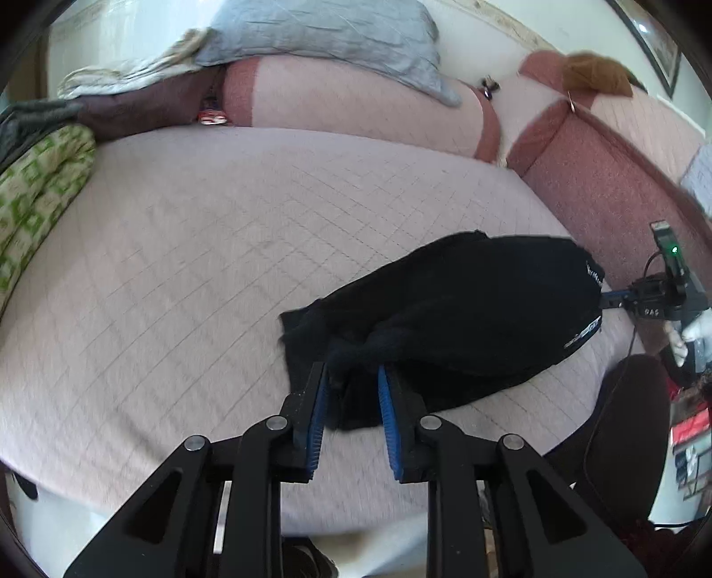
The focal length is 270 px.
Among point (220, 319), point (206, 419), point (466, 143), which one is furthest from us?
point (466, 143)

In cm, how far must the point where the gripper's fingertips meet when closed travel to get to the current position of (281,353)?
9.0

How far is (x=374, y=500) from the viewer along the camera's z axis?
149 millimetres

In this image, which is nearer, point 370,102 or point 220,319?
point 220,319

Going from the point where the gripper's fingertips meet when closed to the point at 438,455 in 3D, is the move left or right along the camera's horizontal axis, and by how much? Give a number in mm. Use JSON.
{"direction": "right", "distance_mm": 23}

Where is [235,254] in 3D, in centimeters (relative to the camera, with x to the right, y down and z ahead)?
(-11.6, -4.5, 25.4)

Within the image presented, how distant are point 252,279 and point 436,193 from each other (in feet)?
1.169

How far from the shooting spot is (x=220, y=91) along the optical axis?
0.442 meters

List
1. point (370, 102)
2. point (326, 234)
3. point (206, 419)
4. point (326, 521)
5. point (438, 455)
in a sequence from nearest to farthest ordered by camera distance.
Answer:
point (438, 455)
point (326, 521)
point (206, 419)
point (326, 234)
point (370, 102)

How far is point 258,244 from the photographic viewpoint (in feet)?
0.882

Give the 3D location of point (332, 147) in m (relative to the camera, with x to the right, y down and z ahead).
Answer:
(-0.038, -0.299, 0.480)

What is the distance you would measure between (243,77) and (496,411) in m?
0.738

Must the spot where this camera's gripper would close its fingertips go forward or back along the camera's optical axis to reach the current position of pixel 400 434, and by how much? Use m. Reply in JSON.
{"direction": "back", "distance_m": 0.056}

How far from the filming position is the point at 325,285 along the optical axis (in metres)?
0.255

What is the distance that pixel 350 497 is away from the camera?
14.7cm

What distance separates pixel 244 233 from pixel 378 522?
0.292 m

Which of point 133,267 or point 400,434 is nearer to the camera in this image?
point 400,434

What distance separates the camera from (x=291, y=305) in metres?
0.233

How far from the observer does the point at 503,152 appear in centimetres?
64.5

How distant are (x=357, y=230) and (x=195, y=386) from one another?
241mm

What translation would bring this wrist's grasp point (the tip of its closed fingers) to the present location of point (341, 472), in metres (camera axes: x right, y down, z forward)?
(-0.007, 0.081, 0.028)

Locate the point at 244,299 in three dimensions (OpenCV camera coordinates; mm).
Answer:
(-92, 0, 224)

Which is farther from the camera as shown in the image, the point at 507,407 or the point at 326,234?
the point at 326,234

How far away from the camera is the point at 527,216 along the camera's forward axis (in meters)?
0.521

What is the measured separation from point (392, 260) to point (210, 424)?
0.786 feet

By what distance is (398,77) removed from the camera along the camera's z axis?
46.8 cm

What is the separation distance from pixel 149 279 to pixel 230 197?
6.07 inches
